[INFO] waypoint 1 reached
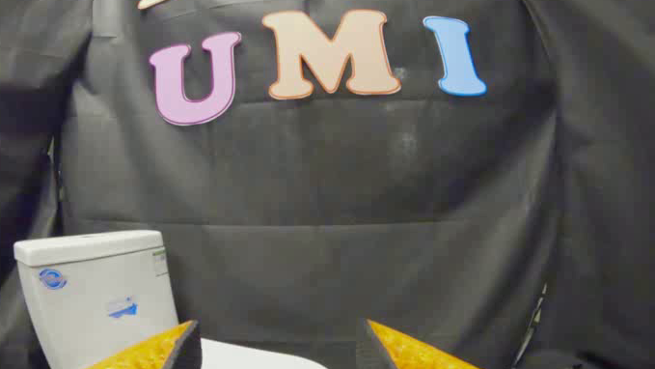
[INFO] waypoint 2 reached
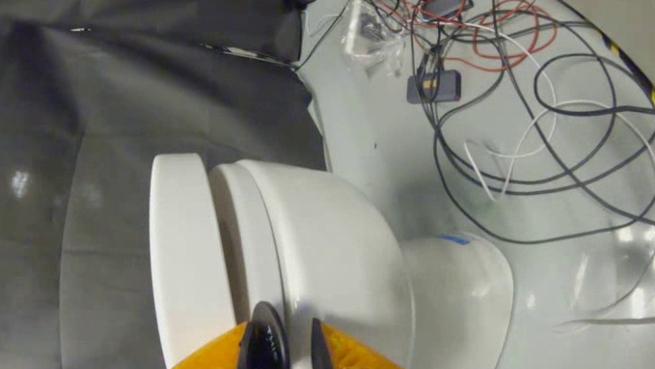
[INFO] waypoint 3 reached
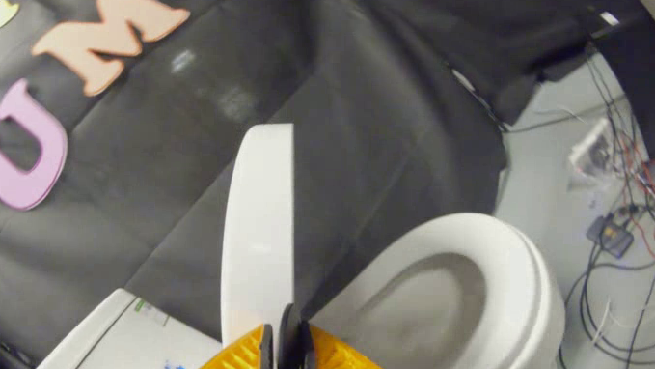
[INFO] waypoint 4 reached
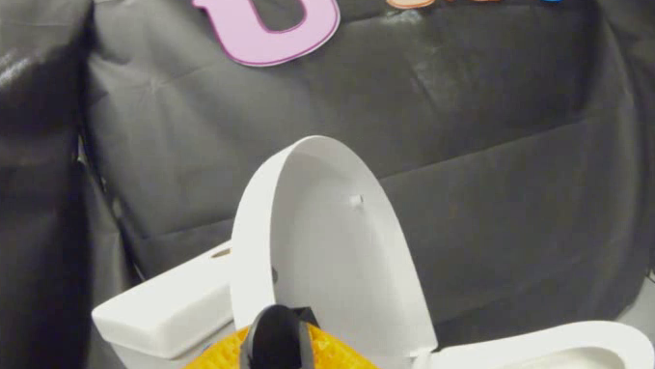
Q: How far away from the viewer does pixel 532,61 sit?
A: 23 in from the camera.
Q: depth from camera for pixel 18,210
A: 12 in or so.
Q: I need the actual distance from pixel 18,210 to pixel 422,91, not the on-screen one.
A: They're about 31 in apart.
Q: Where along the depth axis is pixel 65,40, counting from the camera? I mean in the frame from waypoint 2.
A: 25 in.
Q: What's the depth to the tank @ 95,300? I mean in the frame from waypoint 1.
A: It's about 17 in away.
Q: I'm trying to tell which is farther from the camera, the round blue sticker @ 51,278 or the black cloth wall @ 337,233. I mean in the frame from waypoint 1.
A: The black cloth wall is farther.
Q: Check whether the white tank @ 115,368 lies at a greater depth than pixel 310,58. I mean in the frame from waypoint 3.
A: No
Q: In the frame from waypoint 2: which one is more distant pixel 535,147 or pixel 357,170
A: Pixel 357,170, I'd say.
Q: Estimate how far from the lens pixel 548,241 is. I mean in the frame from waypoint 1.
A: Looks like 31 in.
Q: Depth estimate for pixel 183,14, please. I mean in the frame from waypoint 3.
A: About 26 in from the camera.
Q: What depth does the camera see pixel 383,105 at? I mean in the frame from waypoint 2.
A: About 24 in from the camera.
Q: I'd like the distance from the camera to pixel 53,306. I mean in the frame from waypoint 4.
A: Roughly 12 in.
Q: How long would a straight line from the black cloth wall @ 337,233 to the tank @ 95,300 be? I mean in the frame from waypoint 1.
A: About 24 in.
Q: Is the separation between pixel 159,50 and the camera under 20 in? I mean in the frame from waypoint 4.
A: No
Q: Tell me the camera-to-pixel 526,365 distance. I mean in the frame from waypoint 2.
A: I'd say 10 in.
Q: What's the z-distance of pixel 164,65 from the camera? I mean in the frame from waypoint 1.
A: Around 32 in.
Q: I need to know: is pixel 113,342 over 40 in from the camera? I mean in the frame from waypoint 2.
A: No
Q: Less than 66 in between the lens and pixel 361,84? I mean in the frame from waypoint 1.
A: Yes
